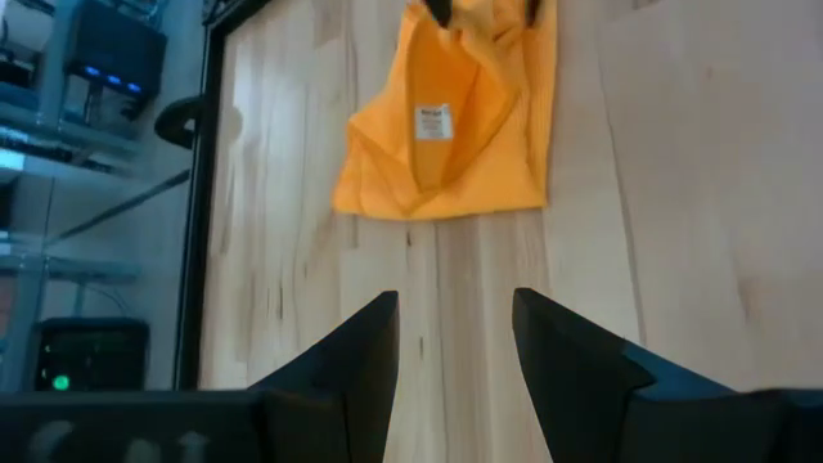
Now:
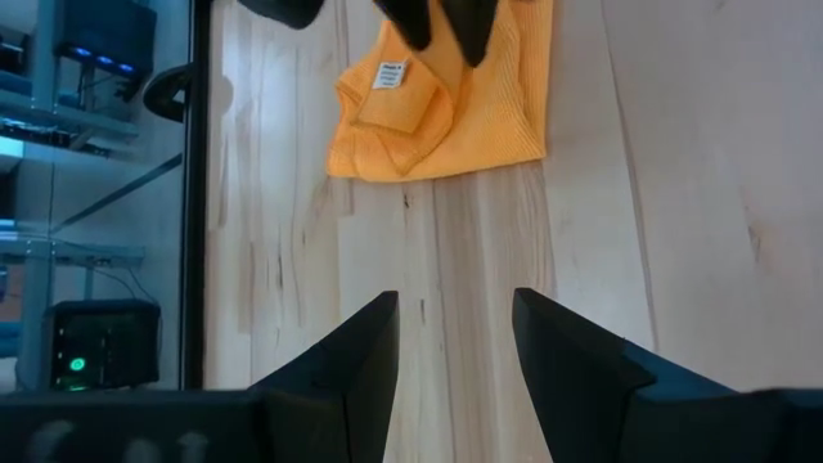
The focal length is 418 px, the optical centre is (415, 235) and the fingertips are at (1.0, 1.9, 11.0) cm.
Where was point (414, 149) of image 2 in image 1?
[420, 190]
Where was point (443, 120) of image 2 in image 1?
[449, 164]
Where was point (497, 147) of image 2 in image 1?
[500, 192]
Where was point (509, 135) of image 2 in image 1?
[512, 182]
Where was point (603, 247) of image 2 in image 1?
[599, 294]
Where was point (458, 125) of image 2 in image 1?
[464, 170]
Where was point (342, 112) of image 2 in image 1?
[350, 150]
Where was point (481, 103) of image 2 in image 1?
[486, 151]
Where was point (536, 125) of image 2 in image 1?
[538, 176]
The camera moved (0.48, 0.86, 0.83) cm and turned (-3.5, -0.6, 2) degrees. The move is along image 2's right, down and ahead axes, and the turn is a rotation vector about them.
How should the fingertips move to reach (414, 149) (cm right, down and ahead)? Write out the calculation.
Same point in image 1: (420, 190)
Lens distortion: small
Without the rotation = (420, 190) rotated by (3.5, 0.6, -2) degrees = (422, 164)
Shift in y = 164 − 149 = 15 px
Pixels from centre = 164 − 235 = -71 px
Depth = (focal length × move down − pixels from centre × move ahead) ÷ shift = (418 × 0.86 − (-71) × 0.83) ÷ 15 = (359.48 − (-58.93)) ÷ 15 = 418.41 ÷ 15 = 27.9 cm
Right of the camera = (x − centre x) × depth ÷ focal length = (414 − 415) × 27.9 ÷ 418 = -0.1 cm
Down from the camera = (y − centre y) × depth ÷ focal length = (149 − 235) × 27.9 ÷ 418 = -5.7 cm
From the fingertips = (right, down, depth) − fingertips = (-0.1, -5.7, 27.9) − (1.0, 1.9, 11.0) = (-1.1, -7.6, 16.9) cm
Would the fingertips close on that exact spot? no
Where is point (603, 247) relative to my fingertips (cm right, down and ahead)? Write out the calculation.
Same point in image 1: (599, 294)
Lens distortion: small
Without the rotation = (599, 294) rotated by (3.5, 0.6, -2) degrees = (605, 262)
Shift in y = 262 − 247 = 15 px
Pixels from centre = 262 − 235 = 27 px
Depth = (focal length × move down − pixels from centre × move ahead) ÷ shift = (418 × 0.86 − 27 × 0.83) ÷ 15 = (359.48 − 22.41) ÷ 15 = 337.07 ÷ 15 = 22.5 cm
Right of the camera = (x − centre x) × depth ÷ focal length = (603 − 415) × 22.5 ÷ 418 = 10.1 cm
Down from the camera = (y − centre y) × depth ÷ focal length = (247 − 235) × 22.5 ÷ 418 = 0.6 cm
From the fingertips = (right, down, depth) − fingertips = (10.1, 0.6, 22.5) − (1.0, 1.9, 11.0) = (9.1, -1.3, 11.5) cm
Would the fingertips close on that exact spot? no
